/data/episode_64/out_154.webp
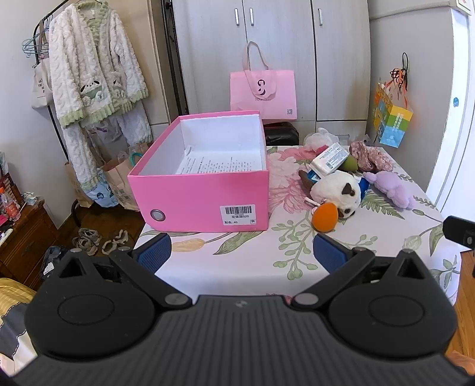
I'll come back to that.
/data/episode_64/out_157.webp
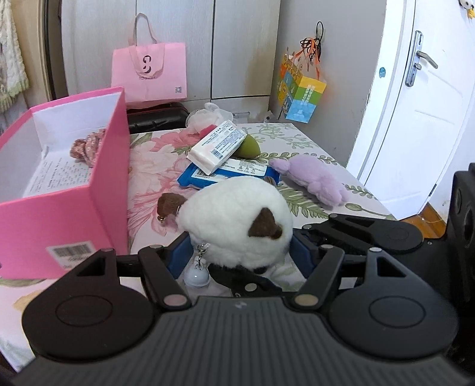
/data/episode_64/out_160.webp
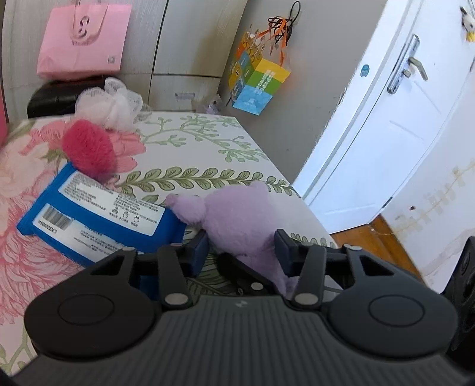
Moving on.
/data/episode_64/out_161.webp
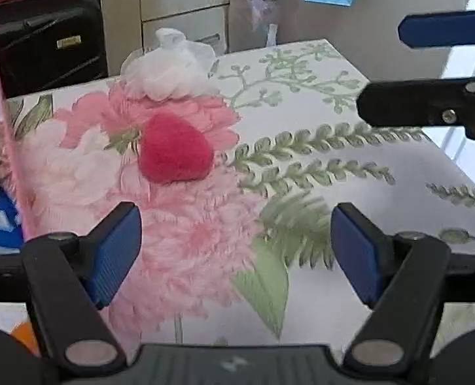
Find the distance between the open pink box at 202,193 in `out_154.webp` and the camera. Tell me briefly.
Approximately 11.7 inches.
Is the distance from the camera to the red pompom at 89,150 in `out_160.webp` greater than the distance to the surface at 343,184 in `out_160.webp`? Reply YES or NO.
NO
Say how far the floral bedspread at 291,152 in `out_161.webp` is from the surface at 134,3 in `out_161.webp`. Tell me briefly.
About 33.3 inches.
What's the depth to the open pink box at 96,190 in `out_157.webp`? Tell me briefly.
Maybe 5.4 inches.
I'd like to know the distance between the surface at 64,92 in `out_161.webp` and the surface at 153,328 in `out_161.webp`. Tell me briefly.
About 10.2 inches.
